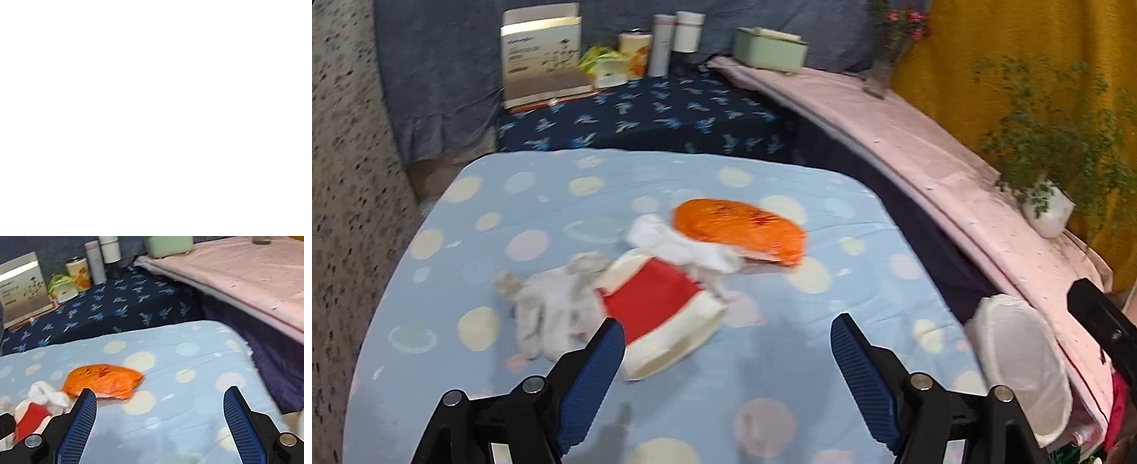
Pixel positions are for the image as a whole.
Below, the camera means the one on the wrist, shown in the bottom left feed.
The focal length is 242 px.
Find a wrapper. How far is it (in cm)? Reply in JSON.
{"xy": [102, 381], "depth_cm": 38.4}
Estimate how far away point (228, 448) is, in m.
0.273
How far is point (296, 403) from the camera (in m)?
0.673
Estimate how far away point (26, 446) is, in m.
0.069
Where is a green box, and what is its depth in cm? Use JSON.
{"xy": [168, 240], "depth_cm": 92.5}
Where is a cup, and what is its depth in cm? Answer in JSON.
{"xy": [34, 416], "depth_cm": 31.3}
